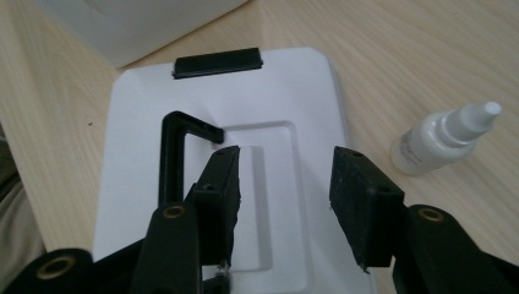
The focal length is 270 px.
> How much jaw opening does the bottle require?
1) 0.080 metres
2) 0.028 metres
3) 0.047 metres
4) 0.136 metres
2
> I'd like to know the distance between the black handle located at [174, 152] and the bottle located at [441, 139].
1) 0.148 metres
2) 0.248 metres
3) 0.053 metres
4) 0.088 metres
1
